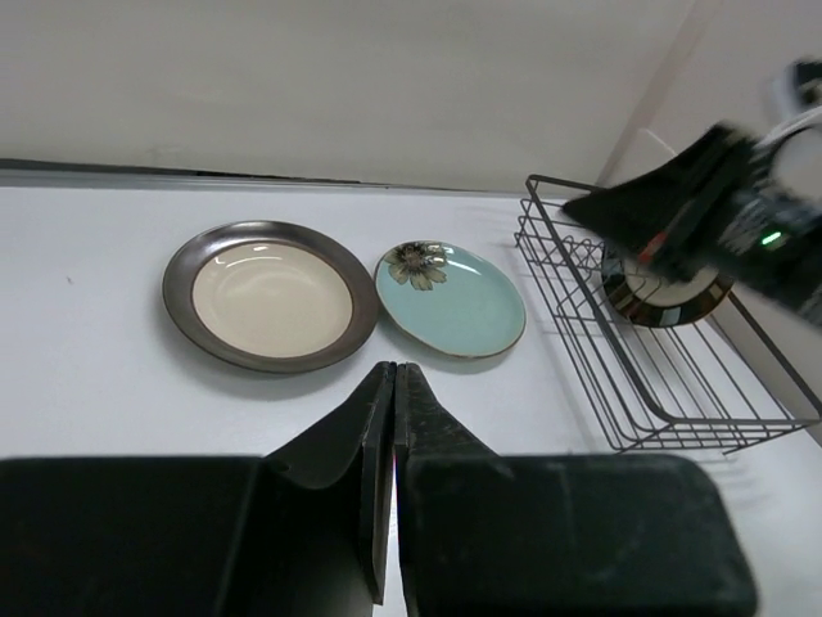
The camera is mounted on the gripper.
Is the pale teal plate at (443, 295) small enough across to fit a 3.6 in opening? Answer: no
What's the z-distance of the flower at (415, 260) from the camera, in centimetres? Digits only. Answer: 66.5
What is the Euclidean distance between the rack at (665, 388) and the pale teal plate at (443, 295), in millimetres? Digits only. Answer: 325
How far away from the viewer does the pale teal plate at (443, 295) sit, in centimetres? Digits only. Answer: 64.5
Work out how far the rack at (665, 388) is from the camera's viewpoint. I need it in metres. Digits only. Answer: 0.670
